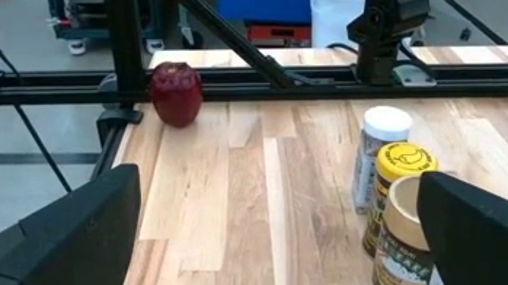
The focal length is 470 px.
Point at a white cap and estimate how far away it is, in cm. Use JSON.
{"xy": [389, 121], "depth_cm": 45.2}
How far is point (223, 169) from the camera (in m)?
0.565
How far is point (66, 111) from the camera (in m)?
2.125
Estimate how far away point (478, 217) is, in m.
0.084
